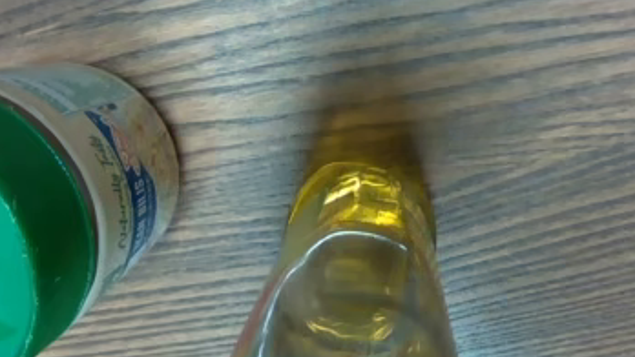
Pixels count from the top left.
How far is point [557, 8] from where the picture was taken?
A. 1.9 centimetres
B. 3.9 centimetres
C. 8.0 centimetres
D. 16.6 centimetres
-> D.
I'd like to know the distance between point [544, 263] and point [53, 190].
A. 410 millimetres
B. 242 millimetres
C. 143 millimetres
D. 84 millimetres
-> C.
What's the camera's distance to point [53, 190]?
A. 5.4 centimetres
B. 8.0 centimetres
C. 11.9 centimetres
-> C.
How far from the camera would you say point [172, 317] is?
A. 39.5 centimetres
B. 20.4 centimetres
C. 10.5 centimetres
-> B.
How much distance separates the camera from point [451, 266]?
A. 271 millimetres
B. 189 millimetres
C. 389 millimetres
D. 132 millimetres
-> B.
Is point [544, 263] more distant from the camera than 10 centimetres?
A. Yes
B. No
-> A.
